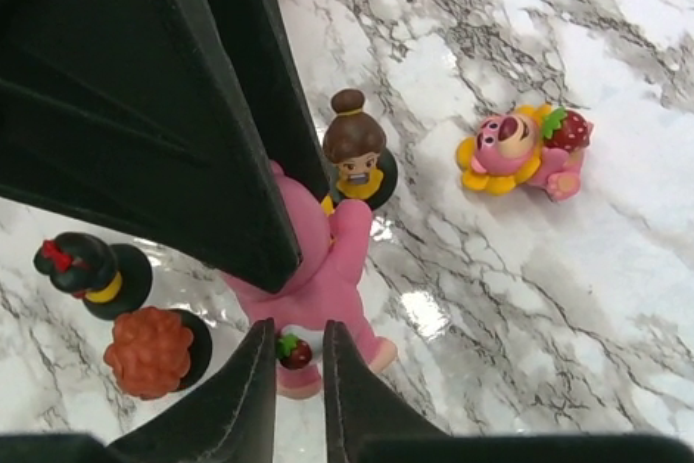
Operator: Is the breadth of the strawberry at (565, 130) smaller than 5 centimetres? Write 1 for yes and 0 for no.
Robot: 1
